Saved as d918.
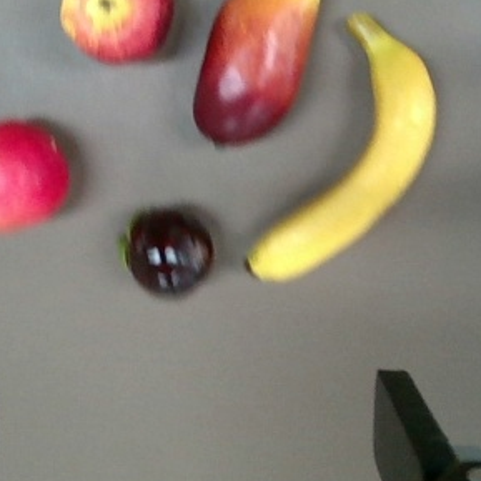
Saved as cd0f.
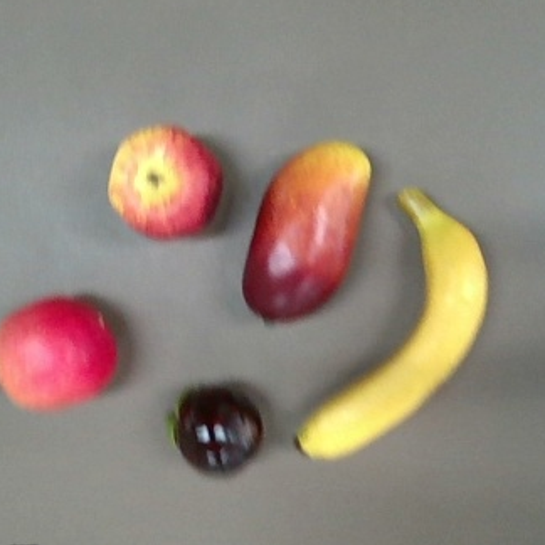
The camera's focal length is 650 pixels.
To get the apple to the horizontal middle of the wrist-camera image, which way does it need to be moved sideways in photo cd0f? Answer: right
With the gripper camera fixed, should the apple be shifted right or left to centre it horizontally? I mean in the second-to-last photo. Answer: right
